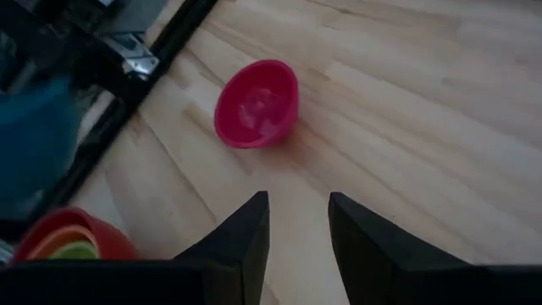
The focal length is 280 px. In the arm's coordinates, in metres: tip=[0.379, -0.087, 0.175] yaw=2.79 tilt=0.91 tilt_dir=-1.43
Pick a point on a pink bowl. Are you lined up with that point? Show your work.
Pink bowl: at (257, 103)
Where the gripper would land, going straight down: (386, 241)
Gap right in the picture ≈ -0.128 m
Gap up in the picture ≈ 0.177 m
Picture right, in the arm's axes = (cos(yaw), sin(yaw)) = (cos(2.79), sin(2.79)) = (-0.939, 0.344)
Picture up, in the arm's axes = (-sin(yaw), cos(yaw)) = (-0.344, -0.939)
Move = gap right × picture right + gap up × picture up = -0.128 × (-0.939, 0.344) + 0.177 × (-0.344, -0.939) = (0.059, -0.210) m
Target = tip + move = (0.379, -0.087) + (0.059, -0.210) = (0.438, -0.297) m
Length of the move = √(0.059² + (-0.210)²) = 0.218 m
Lined up (within 0.02 m)? 0.218 ≥ 0.02, so no
